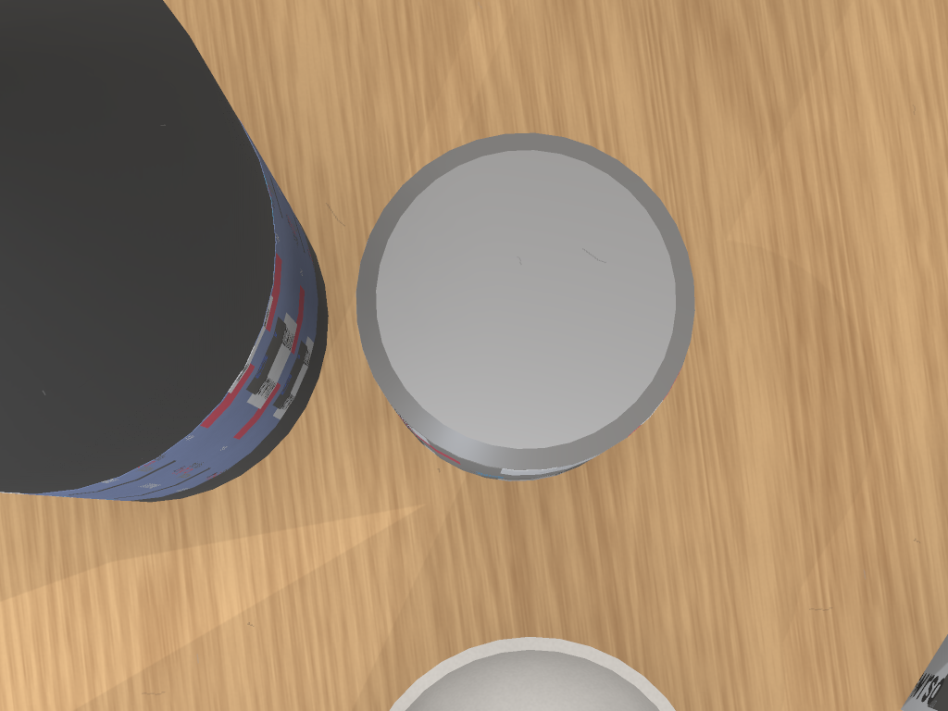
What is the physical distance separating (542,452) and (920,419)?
154 mm

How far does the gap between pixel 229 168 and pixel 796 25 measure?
0.269 metres

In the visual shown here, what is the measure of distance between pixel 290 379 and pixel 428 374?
0.062 m

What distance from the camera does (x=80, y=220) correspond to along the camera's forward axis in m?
0.331

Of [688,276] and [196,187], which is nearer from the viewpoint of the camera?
[196,187]

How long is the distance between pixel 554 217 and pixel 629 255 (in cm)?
1.6

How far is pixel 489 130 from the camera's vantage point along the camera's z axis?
0.597 m

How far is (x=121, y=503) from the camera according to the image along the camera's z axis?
591 mm

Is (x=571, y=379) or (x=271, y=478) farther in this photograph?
(x=271, y=478)

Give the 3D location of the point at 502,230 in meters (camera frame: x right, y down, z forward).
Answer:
(0.005, -0.024, 0.472)

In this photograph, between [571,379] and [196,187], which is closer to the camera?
[196,187]

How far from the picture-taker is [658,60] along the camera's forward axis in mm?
598

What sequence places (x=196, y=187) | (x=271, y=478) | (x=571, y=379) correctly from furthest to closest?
(x=271, y=478), (x=571, y=379), (x=196, y=187)

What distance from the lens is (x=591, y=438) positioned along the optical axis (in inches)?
18.51

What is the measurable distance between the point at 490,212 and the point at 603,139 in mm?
130

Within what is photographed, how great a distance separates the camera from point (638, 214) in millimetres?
472

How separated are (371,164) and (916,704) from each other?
18.3cm

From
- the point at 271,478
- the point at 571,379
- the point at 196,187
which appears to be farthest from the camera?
the point at 271,478

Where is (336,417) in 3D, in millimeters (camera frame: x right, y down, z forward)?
(-33, 15, 592)

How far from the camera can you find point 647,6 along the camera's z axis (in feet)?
1.965

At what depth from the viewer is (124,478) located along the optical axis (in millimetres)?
443

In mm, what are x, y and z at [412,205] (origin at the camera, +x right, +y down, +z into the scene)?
(-12, -29, 473)

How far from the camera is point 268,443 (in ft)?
1.868
